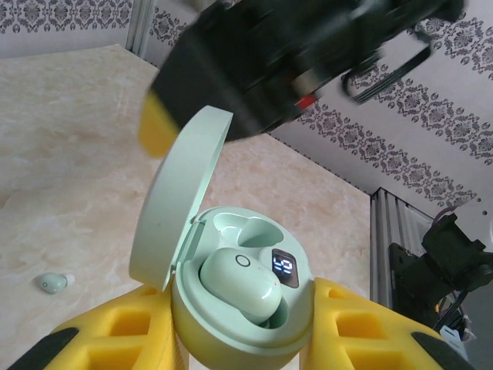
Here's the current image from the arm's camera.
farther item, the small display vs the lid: small display
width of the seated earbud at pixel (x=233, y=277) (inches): 0.5
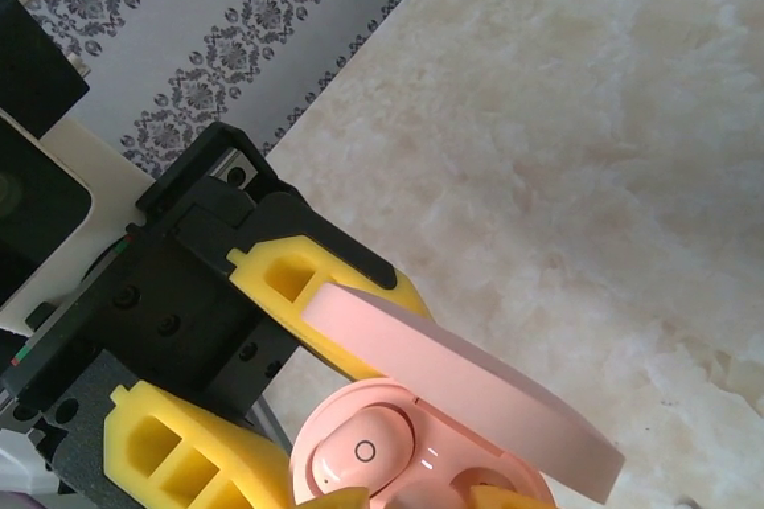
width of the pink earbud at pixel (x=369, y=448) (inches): 0.6
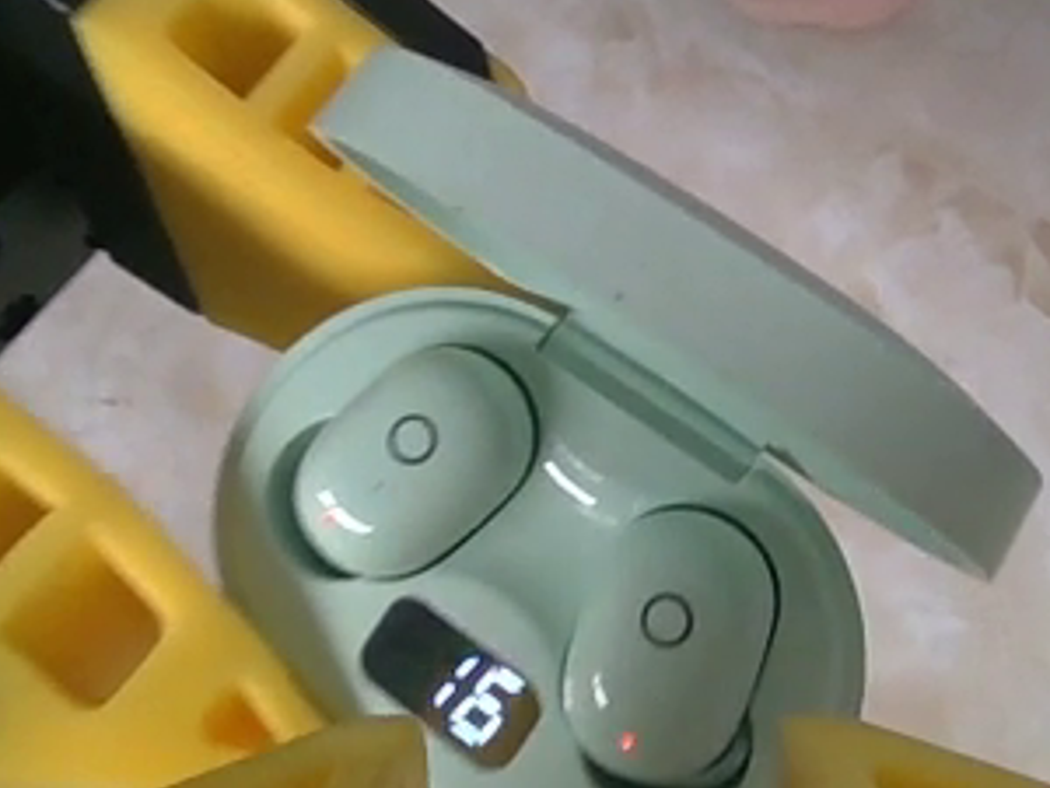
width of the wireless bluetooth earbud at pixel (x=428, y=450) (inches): 0.6
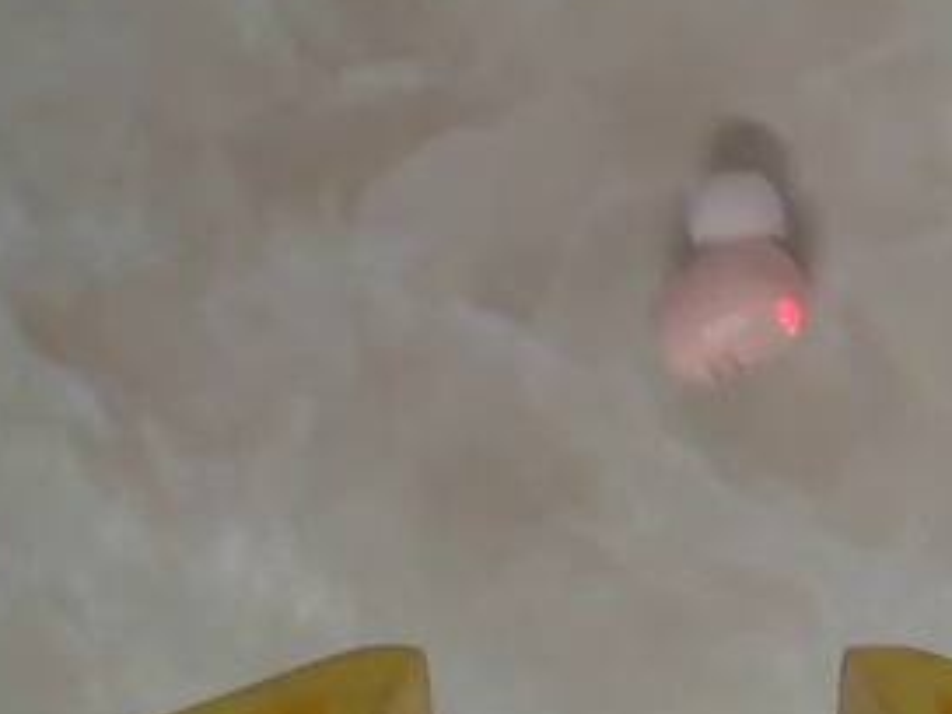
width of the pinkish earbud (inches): 0.7
